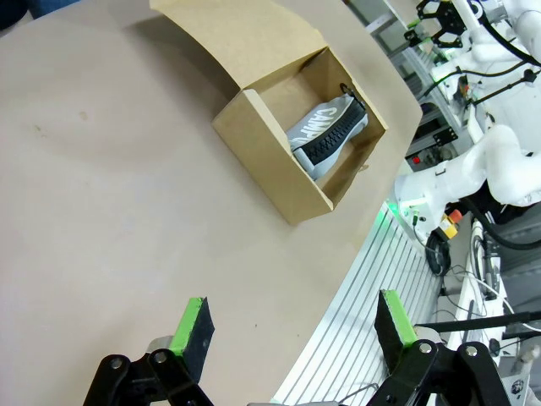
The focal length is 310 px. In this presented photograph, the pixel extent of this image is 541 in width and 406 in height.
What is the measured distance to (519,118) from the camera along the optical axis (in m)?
2.398

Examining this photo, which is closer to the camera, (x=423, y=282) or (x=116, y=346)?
(x=116, y=346)

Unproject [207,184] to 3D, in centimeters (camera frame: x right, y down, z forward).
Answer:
(-7.8, -2.8, 37.6)

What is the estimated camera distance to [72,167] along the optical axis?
0.283m

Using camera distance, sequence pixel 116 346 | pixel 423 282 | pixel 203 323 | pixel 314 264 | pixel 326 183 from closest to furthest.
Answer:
pixel 203 323 → pixel 116 346 → pixel 314 264 → pixel 326 183 → pixel 423 282

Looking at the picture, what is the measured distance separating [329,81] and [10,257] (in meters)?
0.537

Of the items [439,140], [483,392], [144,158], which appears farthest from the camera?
[439,140]

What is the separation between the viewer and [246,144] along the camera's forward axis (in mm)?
383

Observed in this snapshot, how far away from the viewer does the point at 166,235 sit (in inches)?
13.02

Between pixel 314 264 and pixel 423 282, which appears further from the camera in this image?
pixel 423 282

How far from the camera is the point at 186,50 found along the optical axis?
406mm

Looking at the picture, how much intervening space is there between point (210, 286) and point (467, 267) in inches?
37.13

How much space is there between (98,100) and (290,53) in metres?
0.268

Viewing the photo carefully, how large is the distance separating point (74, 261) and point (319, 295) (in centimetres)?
32.6

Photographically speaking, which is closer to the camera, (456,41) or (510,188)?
(456,41)

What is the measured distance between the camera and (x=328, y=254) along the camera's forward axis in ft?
1.523

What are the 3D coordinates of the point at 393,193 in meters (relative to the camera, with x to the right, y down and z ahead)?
(0.361, -0.042, 0.854)

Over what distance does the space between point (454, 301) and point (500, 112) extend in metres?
2.789

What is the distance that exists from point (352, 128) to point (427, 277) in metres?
0.685

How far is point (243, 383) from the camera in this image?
333 millimetres

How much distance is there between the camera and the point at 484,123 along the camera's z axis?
185.6 cm

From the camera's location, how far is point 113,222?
29.9 centimetres

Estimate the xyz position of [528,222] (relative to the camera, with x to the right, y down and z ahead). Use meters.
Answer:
(2.635, 0.155, 2.340)
